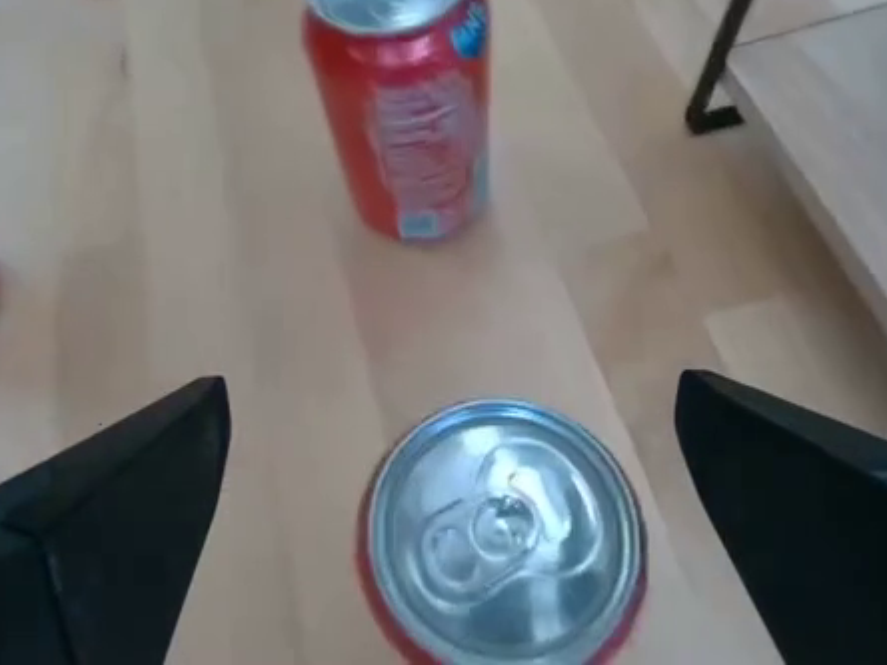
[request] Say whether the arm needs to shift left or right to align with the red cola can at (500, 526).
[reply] Right.
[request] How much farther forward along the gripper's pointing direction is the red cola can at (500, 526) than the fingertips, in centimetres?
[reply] Approximately 1.1 centimetres.
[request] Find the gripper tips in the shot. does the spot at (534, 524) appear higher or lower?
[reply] Lower.
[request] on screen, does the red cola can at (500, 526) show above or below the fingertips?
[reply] Below.
